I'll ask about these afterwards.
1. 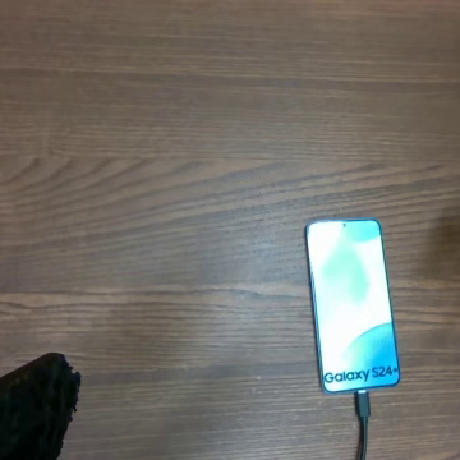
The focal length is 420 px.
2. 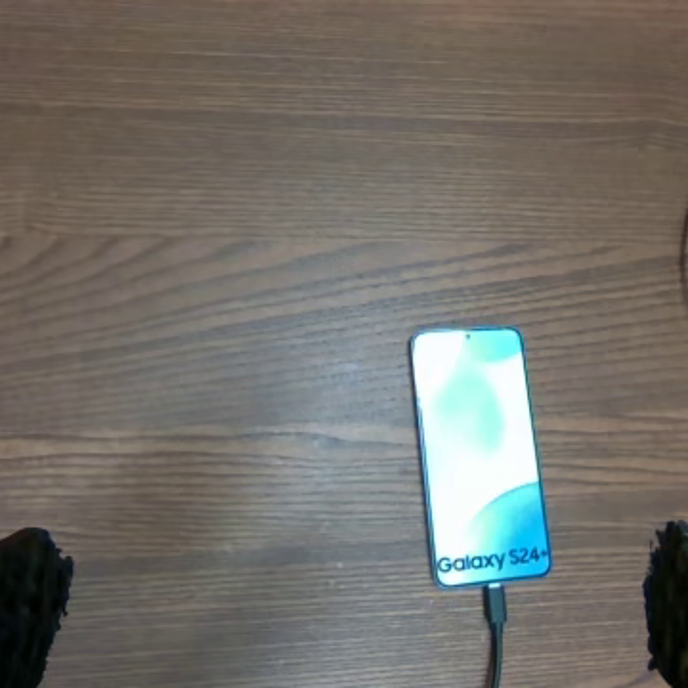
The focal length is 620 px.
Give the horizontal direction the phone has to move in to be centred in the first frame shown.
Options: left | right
left
